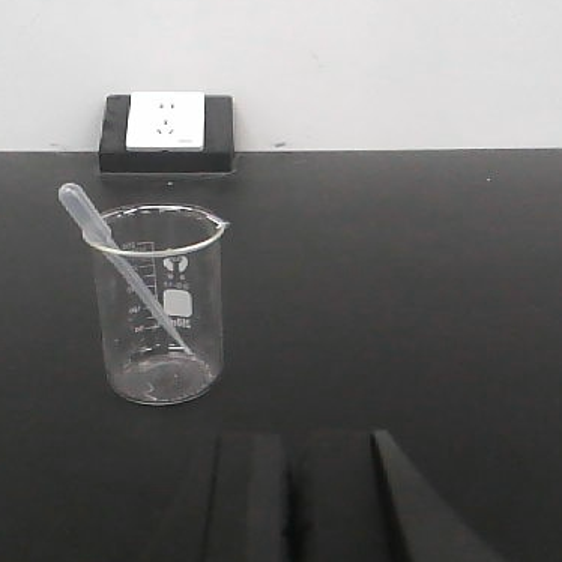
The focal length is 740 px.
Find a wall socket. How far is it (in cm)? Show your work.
Pixel: (166, 119)
Edges: (128, 121), (203, 121)
Span in pixels = 203 - 128 = 75 px
True span: about 8.5 cm
Depth = focal length * true span / span in pixels = 740 * 8.5 / 75 = 83.9 cm
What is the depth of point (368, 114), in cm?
90.7
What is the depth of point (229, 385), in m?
0.436
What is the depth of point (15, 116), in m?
0.888
